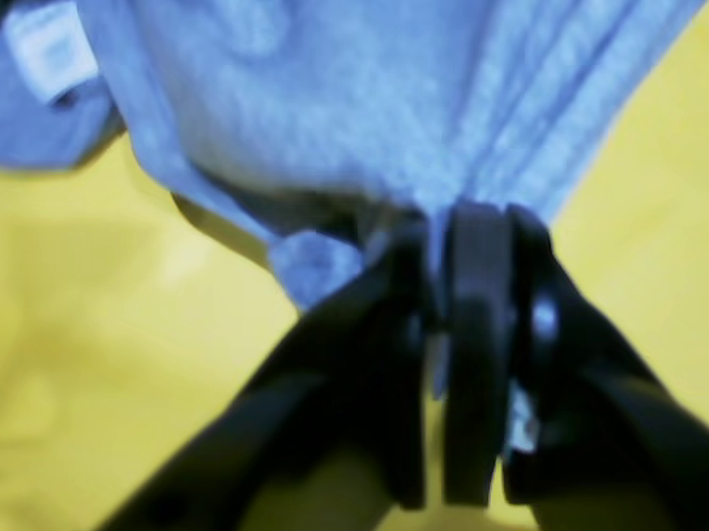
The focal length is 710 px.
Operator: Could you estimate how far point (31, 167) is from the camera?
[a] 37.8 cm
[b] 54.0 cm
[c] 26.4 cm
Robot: [c] 26.4 cm
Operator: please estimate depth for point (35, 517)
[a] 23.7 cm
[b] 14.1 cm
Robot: [a] 23.7 cm
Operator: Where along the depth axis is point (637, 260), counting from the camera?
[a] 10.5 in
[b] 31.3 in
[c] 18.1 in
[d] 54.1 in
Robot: [a] 10.5 in
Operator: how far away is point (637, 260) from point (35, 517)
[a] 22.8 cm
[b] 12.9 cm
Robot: [a] 22.8 cm
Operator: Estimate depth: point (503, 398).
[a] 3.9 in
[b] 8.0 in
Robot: [a] 3.9 in
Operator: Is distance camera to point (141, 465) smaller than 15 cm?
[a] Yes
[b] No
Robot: [b] No
